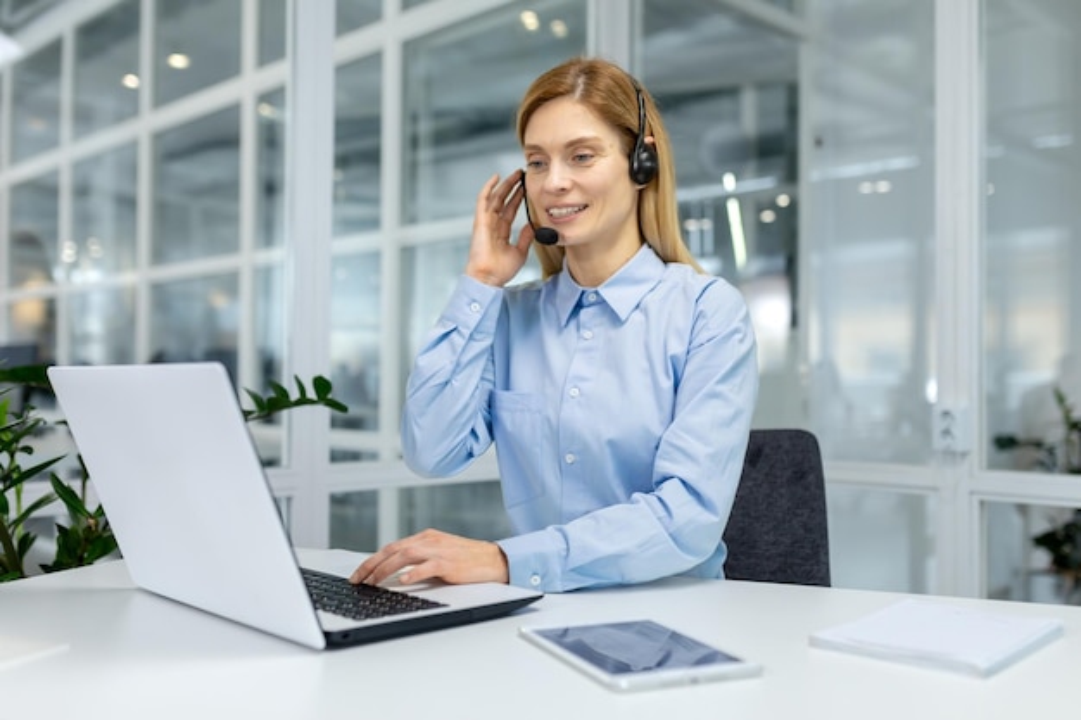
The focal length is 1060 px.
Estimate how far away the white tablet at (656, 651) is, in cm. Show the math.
Endpoints: (521, 629), (760, 671)
Real size ≈ 22.0 cm
Size in pixels = √((760 - 521)² + (671 - 629)²) = 243 px
Depth = focal length × real size / size in pixels = 1060 × 22.0 / 243 = 96.0 cm
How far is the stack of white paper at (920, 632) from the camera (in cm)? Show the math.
Endpoints: (810, 642), (1062, 627)
Real size ≈ 24.7 cm
Size in pixels = √((1062 - 810)² + (642 - 627)²) = 252 px
Depth = focal length × real size / size in pixels = 1060 × 24.7 / 252 = 103.9 cm
